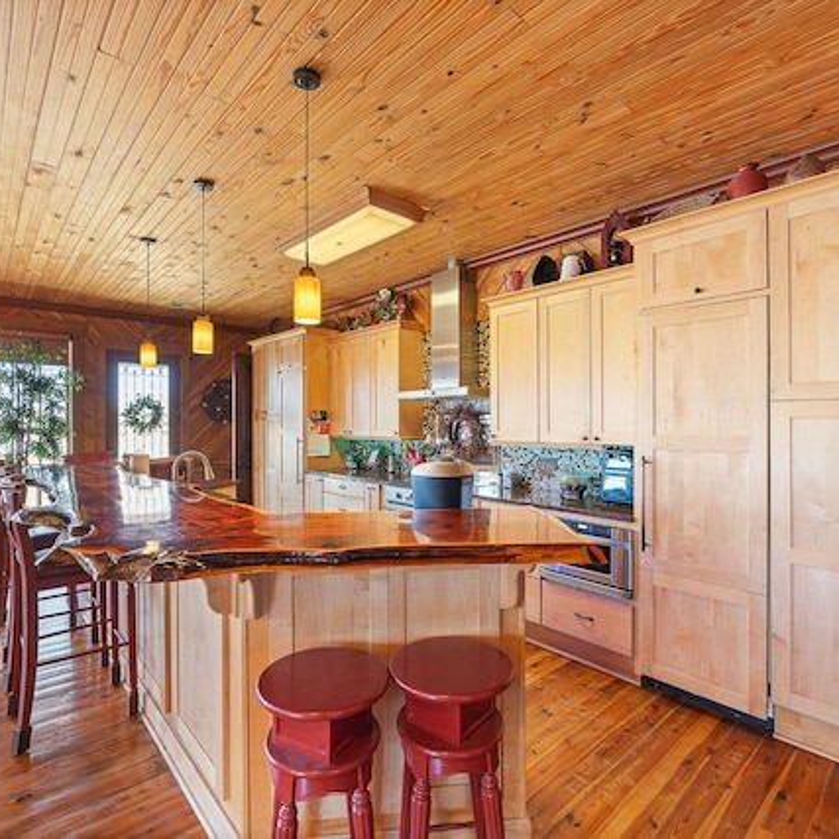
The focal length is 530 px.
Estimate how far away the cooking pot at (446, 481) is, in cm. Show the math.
Endpoints: (411, 484), (473, 484)
True span ~ 22.4 cm
Apparent span = 473 - 411 = 62 px
Distance = focal length * true span / apparent span = 530 * 22.4 / 62 = 191.5 cm
